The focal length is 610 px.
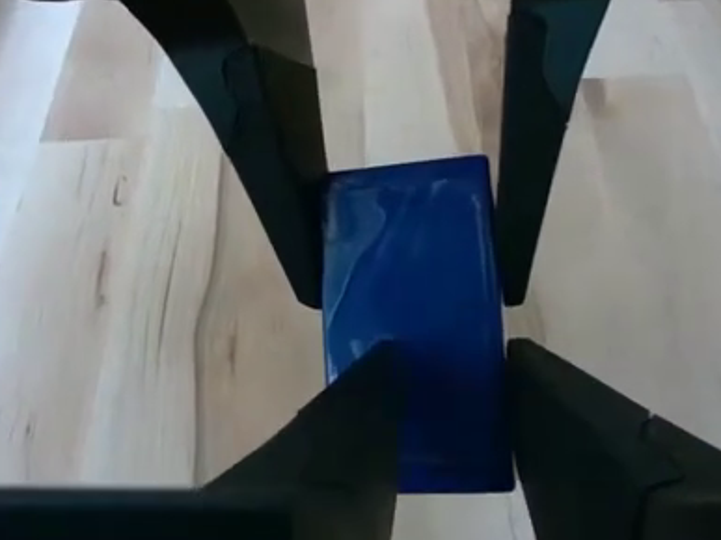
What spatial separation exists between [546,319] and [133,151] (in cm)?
16.8

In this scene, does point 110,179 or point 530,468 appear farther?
point 110,179

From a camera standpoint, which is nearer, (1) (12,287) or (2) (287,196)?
(2) (287,196)

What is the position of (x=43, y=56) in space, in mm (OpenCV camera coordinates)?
(-138, -94, 270)

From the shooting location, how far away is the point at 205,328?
203mm

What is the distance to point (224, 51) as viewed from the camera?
104 millimetres

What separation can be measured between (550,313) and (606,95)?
0.099 meters

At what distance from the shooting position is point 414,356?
0.106m

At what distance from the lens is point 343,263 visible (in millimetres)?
113

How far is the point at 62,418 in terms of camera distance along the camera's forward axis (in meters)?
0.194

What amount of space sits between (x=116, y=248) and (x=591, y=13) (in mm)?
182

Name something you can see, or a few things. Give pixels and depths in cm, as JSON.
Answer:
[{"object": "glossy navy blue rectangular block", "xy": [412, 317], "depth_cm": 10.8}]

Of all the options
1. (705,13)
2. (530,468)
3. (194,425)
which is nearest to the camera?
(530,468)

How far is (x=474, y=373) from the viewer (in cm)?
10.3

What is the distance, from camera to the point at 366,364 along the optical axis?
3.62 inches

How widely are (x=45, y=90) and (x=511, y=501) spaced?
24.3 cm

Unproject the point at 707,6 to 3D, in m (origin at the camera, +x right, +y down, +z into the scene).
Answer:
(0.152, -0.116, 0.250)

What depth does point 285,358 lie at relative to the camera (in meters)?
0.196
